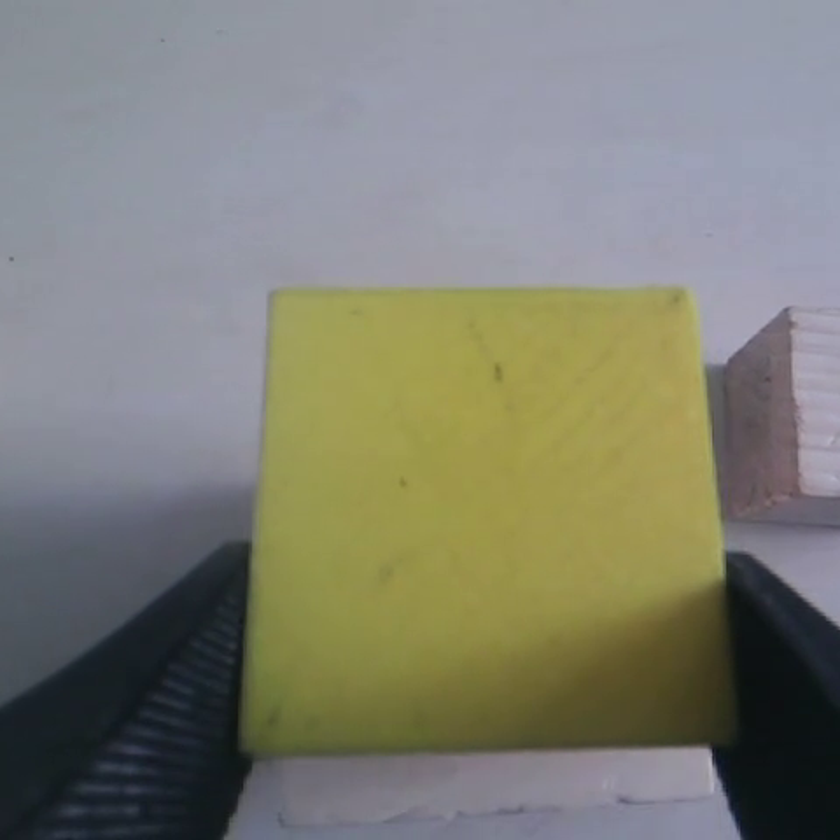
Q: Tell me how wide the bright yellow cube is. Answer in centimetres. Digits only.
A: 5.3
